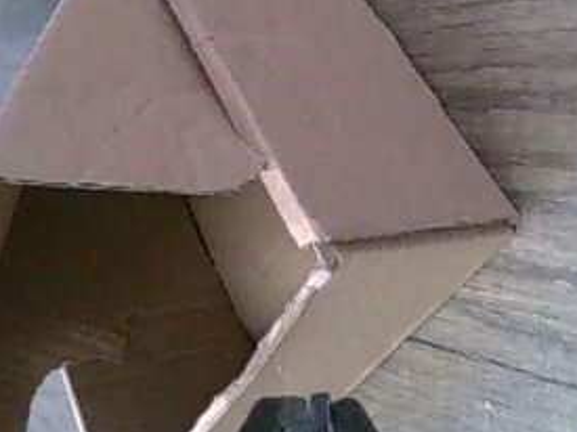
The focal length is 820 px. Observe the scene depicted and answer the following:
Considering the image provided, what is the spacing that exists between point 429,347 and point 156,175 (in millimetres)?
93

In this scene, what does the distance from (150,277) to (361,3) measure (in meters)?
0.103

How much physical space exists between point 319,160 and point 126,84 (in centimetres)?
4.0

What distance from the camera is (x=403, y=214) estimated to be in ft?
0.531

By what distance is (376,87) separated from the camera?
18.8cm

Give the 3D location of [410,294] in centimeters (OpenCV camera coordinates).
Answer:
(2.7, 1.7, 18.1)

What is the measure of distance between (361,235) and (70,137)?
55 millimetres

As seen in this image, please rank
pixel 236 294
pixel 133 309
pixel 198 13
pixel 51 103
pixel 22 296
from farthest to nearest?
1. pixel 236 294
2. pixel 133 309
3. pixel 22 296
4. pixel 198 13
5. pixel 51 103

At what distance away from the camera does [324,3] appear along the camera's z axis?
0.660 feet

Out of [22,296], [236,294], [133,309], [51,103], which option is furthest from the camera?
[236,294]

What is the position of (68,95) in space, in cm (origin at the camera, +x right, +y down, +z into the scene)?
(-4.0, -2.2, 14.9)

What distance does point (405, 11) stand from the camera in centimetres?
20.7

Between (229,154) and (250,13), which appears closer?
(229,154)

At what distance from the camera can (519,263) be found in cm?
18.3

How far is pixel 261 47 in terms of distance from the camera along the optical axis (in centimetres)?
17.3

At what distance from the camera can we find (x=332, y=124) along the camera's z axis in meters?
0.169

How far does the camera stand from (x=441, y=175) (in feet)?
0.586

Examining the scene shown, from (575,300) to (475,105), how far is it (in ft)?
0.164

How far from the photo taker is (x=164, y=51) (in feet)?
0.542

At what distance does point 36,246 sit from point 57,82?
7.7cm

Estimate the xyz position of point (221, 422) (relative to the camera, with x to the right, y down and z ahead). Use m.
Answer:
(-0.015, 0.045, 0.182)

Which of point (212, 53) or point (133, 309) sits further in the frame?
point (133, 309)

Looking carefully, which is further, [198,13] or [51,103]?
[198,13]
